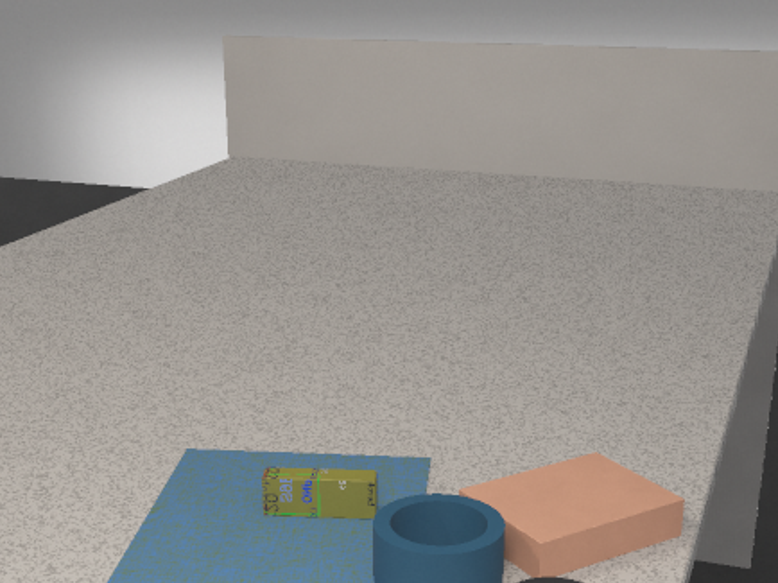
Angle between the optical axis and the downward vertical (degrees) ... 73
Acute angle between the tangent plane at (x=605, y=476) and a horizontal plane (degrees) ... 0
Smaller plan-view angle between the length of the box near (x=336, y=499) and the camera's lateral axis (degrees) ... 4
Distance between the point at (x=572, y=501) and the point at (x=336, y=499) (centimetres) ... 20
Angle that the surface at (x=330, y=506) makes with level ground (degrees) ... 90
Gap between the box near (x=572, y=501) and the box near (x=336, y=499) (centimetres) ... 7
